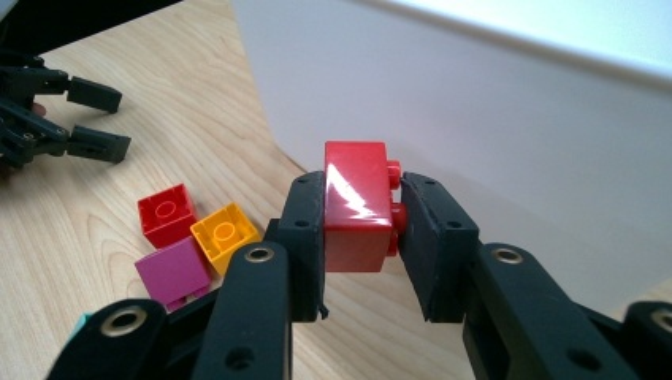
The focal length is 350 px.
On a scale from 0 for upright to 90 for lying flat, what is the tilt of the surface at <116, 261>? 90 deg
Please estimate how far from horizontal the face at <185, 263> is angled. 43 deg
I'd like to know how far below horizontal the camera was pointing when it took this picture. 49 deg
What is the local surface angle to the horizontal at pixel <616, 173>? 87 deg
